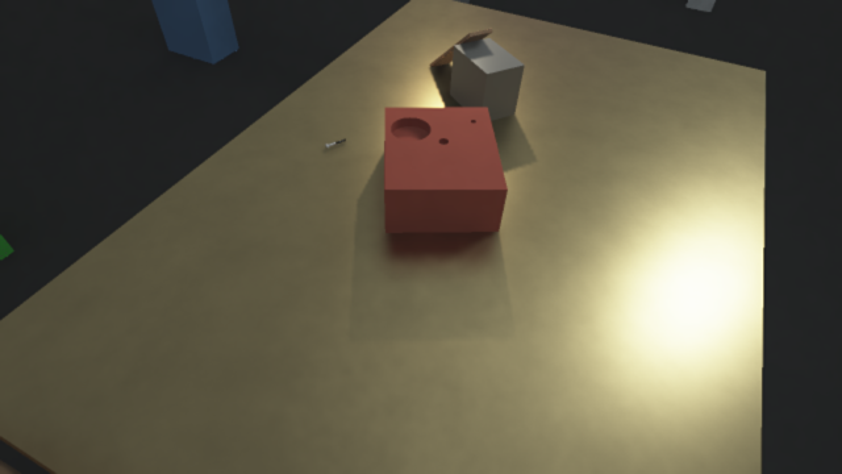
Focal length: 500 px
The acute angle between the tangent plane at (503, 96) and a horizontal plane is 90 deg.
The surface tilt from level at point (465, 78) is 90 deg.
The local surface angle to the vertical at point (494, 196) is 1 deg.
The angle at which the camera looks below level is 47 deg.
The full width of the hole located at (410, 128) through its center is 54 millimeters.
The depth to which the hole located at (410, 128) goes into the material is 14 millimeters.
